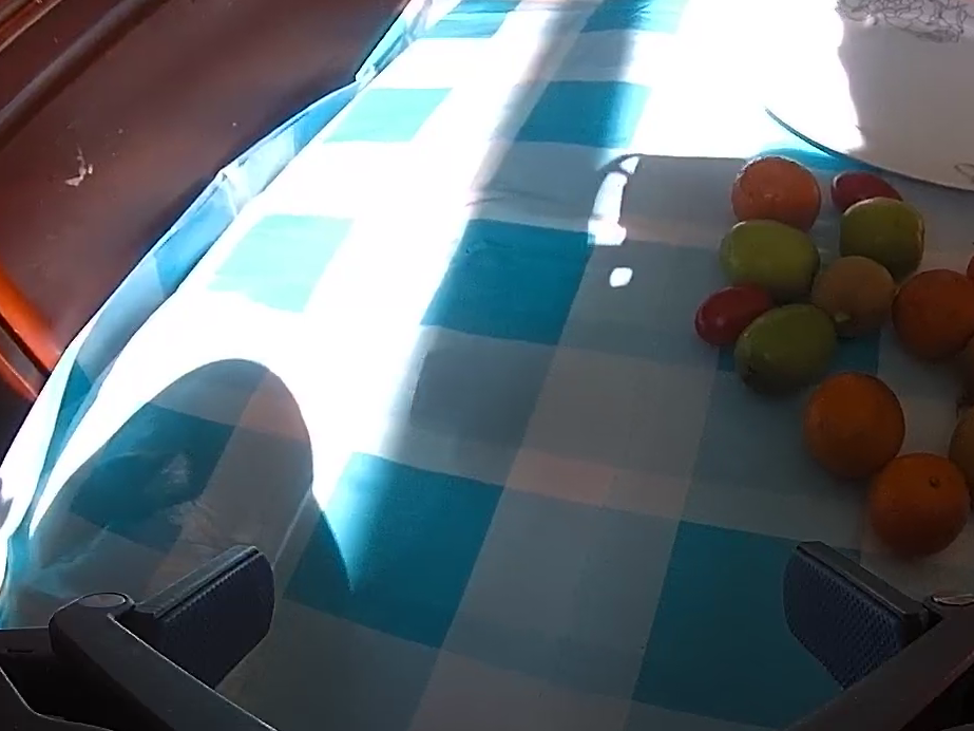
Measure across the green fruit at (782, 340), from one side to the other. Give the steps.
True span ≈ 2.6 cm
Edges: (772, 310), (798, 388)
Span in pixels = sqrt((798 - 772)^2 + (388 - 310)^2) = 82 px
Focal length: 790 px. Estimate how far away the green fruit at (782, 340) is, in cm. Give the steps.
Depth = focal length * true span / span in pixels = 790 * 2.6 / 82 = 25.0 cm
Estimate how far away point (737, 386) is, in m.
0.255
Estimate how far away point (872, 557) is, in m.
0.210
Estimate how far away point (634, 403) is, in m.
0.259
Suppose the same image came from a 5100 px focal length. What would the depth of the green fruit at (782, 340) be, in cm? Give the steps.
Depth = focal length * true span / span in pixels = 5100 * 2.6 / 82 = 161.7 cm
